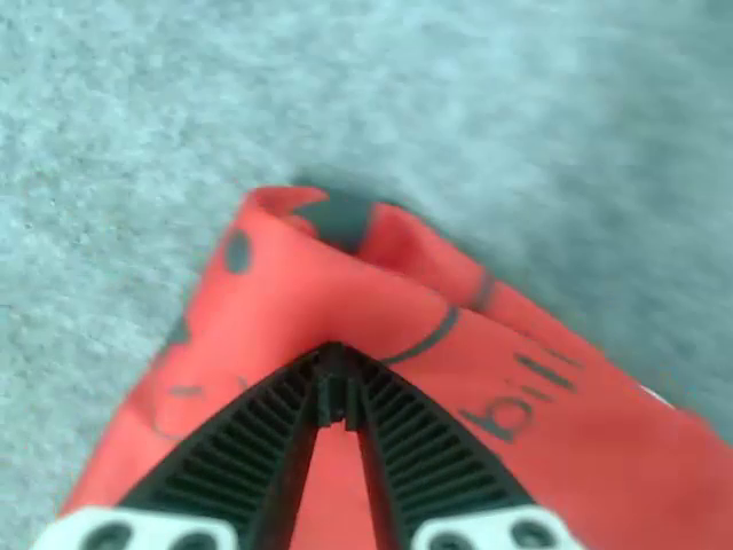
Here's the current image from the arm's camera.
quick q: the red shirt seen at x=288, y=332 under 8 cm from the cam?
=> no
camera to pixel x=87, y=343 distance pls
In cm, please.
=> 14.1 cm
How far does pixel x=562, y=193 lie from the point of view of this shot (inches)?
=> 5.5 in
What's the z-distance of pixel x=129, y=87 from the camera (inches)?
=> 5.0 in
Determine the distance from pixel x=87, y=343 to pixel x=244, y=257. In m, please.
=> 0.054 m
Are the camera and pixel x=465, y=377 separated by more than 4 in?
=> yes
